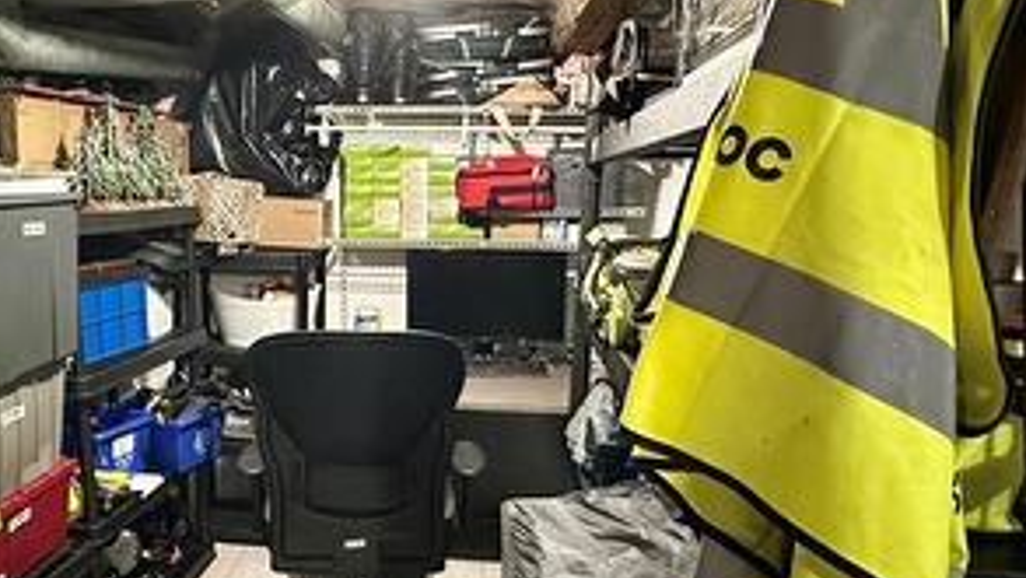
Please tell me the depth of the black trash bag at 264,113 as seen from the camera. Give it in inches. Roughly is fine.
About 146in.
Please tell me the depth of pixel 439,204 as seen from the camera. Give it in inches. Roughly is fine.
About 148in.
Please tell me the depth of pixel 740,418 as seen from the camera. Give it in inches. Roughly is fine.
About 34in.
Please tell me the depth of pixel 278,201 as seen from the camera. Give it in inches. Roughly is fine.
About 145in.
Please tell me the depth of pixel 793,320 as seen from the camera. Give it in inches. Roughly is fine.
About 34in.
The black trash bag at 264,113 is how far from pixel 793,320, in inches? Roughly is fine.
About 120in.
